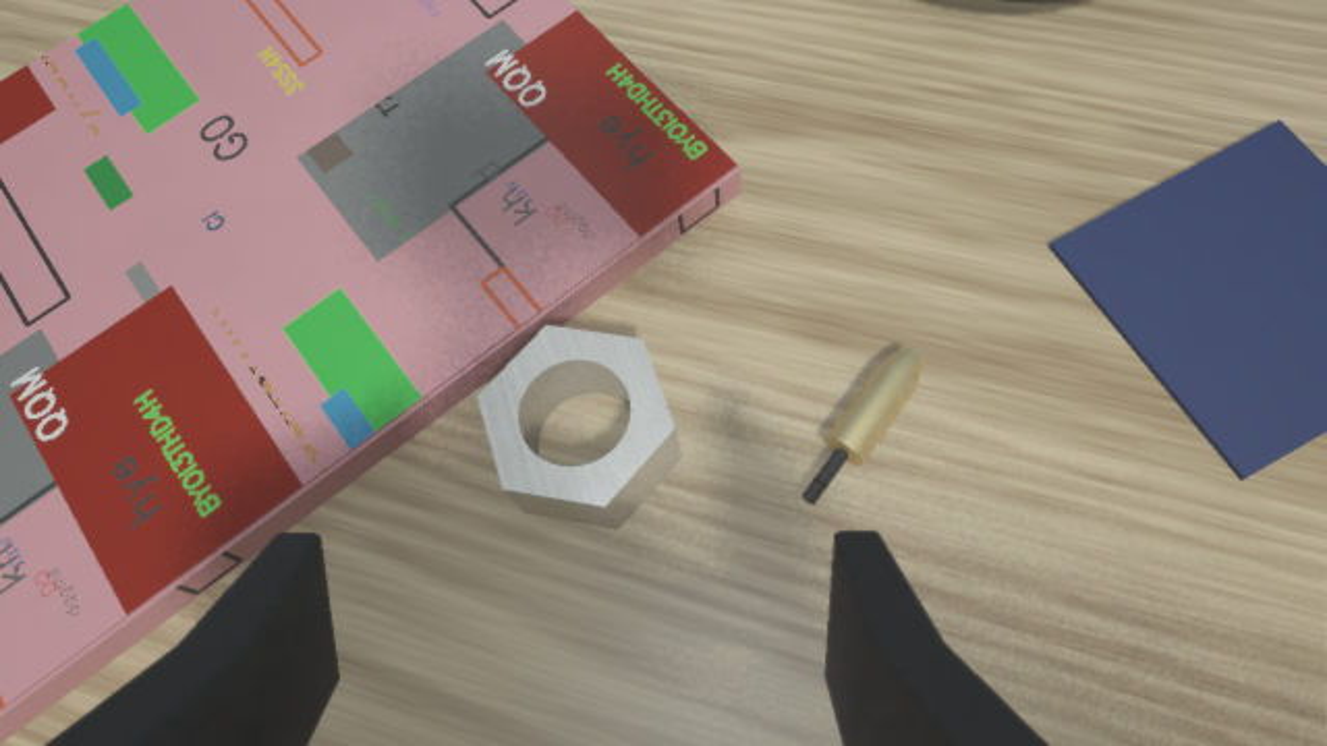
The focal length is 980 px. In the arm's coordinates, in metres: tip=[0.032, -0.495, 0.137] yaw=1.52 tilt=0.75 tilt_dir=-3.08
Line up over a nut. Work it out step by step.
Nut: pixel (550, 386)
Where the gripper would land if lowered straight down: (649, 673)
Error right in the picture ≈ -0.021 m
Error up in the picture ≈ 0.062 m
Picture right, in the arm's axes = (cos(yaw), sin(yaw)) = (cos(1.52), sin(1.52)) = (0.051, 0.999)
Picture up, in the arm's axes = (-sin(yaw), cos(yaw)) = (-0.999, 0.051)
Move = error right × picture right + error up × picture up = -0.021 × (0.051, 0.999) + 0.062 × (-0.999, 0.051) = (-0.063, -0.018) m
New position = tip + move = (0.032, -0.495) + (-0.063, -0.018) = (-0.031, -0.513) m
Length of the move = √((-0.063)² + (-0.018)²) = 0.066 m
Lined up already (within 0.02 m)? 0.066 ≥ 0.02, so no
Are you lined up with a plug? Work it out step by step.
Plug: pixel (867, 417)
Where the gripper would land if lowered straight down: (649, 673)
Error right in the picture ≈ 0.049 m
Error up in the picture ≈ 0.053 m
Picture right, in the arm's axes = (cos(yaw), sin(yaw)) = (cos(1.52), sin(1.52)) = (0.051, 0.999)
Picture up, in the arm's axes = (-sin(yaw), cos(yaw)) = (-0.999, 0.051)
Move = error right × picture right + error up × picture up = 0.049 × (0.051, 0.999) + 0.053 × (-0.999, 0.051) = (-0.050, 0.052) m
New position = tip + move = (0.032, -0.495) + (-0.050, 0.052) = (-0.018, -0.443) m
Length of the move = √((-0.050)² + 0.052²) = 0.072 m
Lined up (within 0.02 m)? 0.072 ≥ 0.02, so no
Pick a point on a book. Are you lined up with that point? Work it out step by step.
Book: pixel (285, 274)
Where the gripper would land if lowered straight down: (649, 673)
Error right in the picture ≈ -0.089 m
Error up in the picture ≈ 0.096 m
Picture right, in the arm's axes = (cos(yaw), sin(yaw)) = (cos(1.52), sin(1.52)) = (0.051, 0.999)
Picture up, in the arm's axes = (-sin(yaw), cos(yaw)) = (-0.999, 0.051)
Move = error right × picture right + error up × picture up = -0.089 × (0.051, 0.999) + 0.096 × (-0.999, 0.051) = (-0.100, -0.084) m
New position = tip + move = (0.032, -0.495) + (-0.100, -0.084) = (-0.068, -0.579) m
Length of the move = √((-0.100)² + (-0.084)²) = 0.131 m
Lined up (within 0.02 m)? 0.131 ≥ 0.02, so no
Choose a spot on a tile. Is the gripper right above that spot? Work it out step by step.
Tile: pixel (1224, 293)
Where the gripper would land if lowered straight down: (649, 673)
Error right in the picture ≈ 0.134 m
Error up in the picture ≈ 0.082 m
Picture right, in the arm's axes = (cos(yaw), sin(yaw)) = (cos(1.52), sin(1.52)) = (0.051, 0.999)
Picture up, in the arm's axes = (-sin(yaw), cos(yaw)) = (-0.999, 0.051)
Move = error right × picture right + error up × picture up = 0.134 × (0.051, 0.999) + 0.082 × (-0.999, 0.051) = (-0.075, 0.138) m
New position = tip + move = (0.032, -0.495) + (-0.075, 0.138) = (-0.043, -0.357) m
Length of the move = √((-0.075)² + 0.138²) = 0.157 m
Lined up (within 0.02 m)? 0.157 ≥ 0.02, so no
